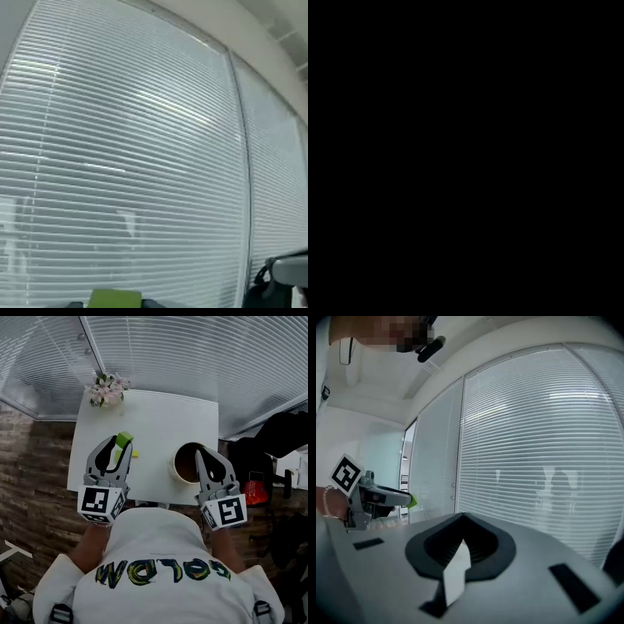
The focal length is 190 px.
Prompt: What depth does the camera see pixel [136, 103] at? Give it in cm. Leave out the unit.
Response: 70.6

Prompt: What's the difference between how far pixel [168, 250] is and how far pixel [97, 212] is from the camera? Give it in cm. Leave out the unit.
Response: 9.0

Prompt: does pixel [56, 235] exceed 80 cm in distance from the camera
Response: no

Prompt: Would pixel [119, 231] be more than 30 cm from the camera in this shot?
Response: yes

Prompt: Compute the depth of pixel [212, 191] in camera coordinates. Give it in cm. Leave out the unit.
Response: 78.8

